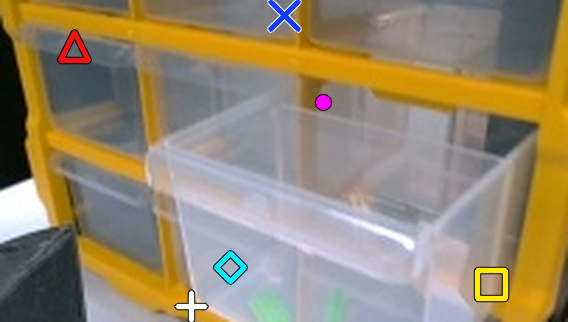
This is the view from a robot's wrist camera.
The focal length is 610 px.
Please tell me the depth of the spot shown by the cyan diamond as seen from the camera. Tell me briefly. Somewhere near 9.8in.
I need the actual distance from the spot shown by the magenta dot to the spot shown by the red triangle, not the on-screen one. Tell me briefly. 7.4in
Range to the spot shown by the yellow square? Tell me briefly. It's about 9.6in away.
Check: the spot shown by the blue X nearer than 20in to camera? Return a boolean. True
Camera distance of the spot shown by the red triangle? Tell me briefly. Around 15.9in.
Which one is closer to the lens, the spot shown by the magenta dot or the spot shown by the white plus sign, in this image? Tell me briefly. It's the spot shown by the magenta dot.
